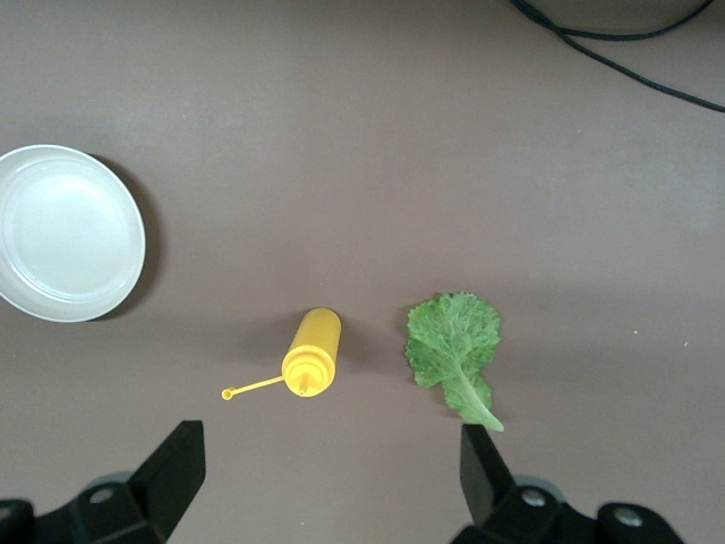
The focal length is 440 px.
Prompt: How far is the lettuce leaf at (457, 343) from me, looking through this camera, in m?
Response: About 0.503 meters from the camera.

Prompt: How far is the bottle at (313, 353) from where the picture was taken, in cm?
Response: The camera is 38.1 centimeters from the bottle at (313, 353).

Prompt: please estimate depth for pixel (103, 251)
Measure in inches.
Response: About 20.1 inches from the camera.

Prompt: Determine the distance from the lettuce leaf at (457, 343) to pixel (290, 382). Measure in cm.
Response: Just about 21.3 centimeters.

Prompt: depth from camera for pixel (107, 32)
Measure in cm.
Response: Depth: 47.5 centimeters.

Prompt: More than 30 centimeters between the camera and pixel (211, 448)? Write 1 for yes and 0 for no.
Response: 1

